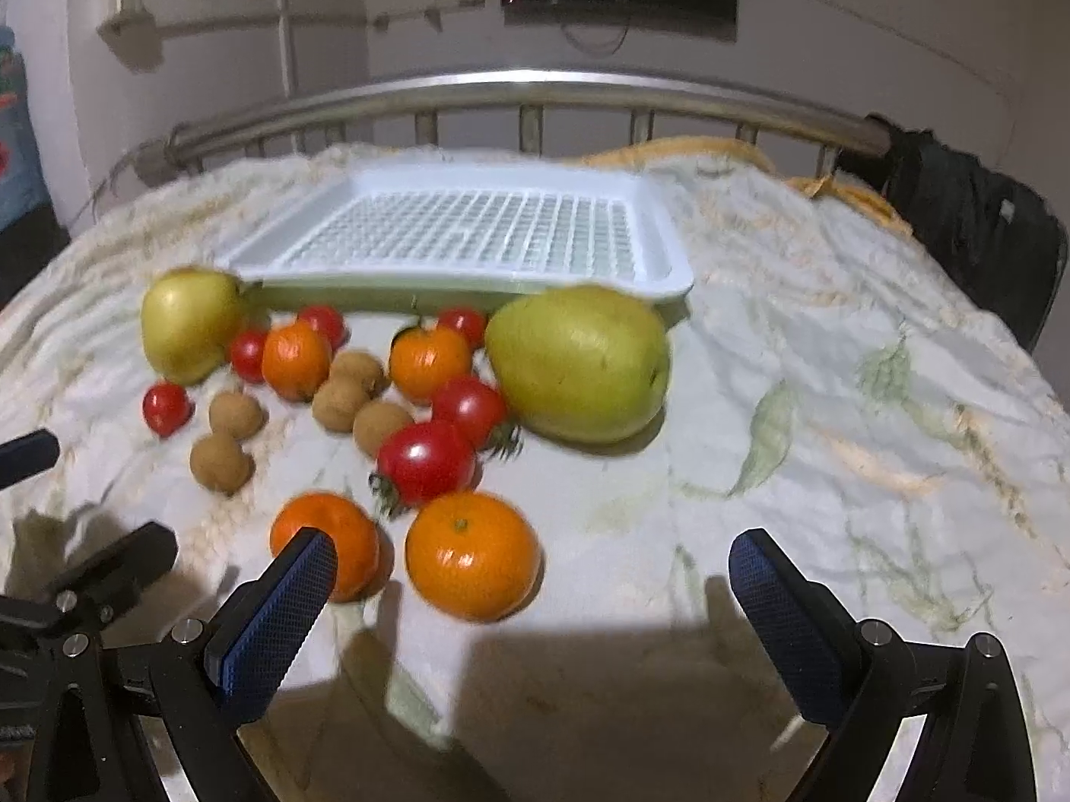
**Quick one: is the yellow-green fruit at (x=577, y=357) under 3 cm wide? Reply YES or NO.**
NO

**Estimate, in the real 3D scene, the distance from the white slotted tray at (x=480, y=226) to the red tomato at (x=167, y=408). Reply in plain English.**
About 26.9 cm.

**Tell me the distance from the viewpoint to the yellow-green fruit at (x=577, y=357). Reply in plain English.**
Estimated at 16.1 cm.

